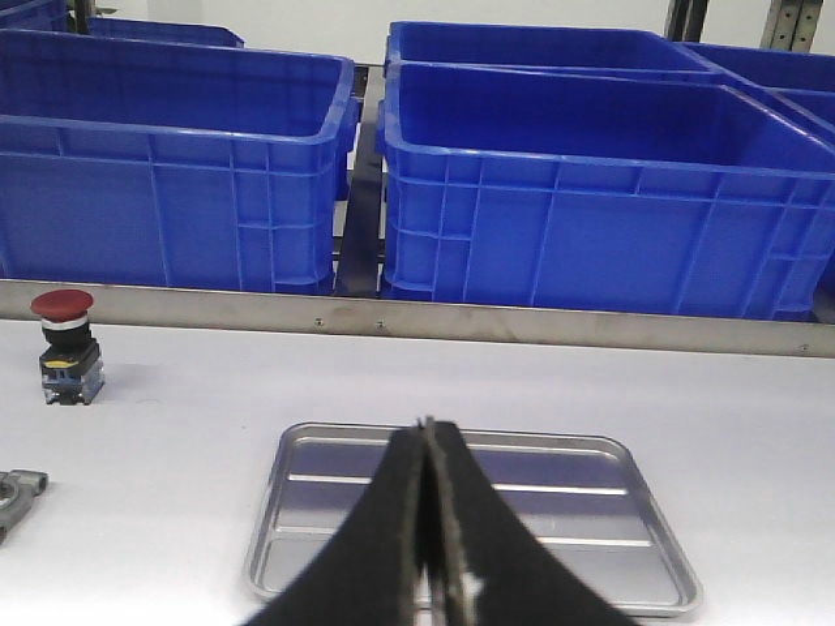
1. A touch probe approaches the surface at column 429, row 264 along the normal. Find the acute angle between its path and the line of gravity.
81 deg
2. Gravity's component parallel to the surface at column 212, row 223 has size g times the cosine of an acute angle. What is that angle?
9 deg
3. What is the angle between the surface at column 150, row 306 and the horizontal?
90 deg
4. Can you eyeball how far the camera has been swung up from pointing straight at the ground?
65 deg
